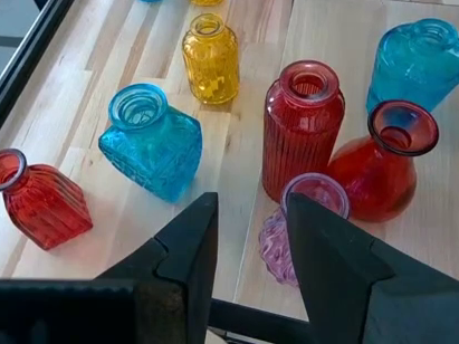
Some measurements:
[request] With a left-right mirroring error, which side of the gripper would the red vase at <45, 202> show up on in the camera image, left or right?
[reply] Right
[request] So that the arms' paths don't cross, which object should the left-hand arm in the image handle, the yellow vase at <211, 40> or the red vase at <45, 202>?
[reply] The red vase
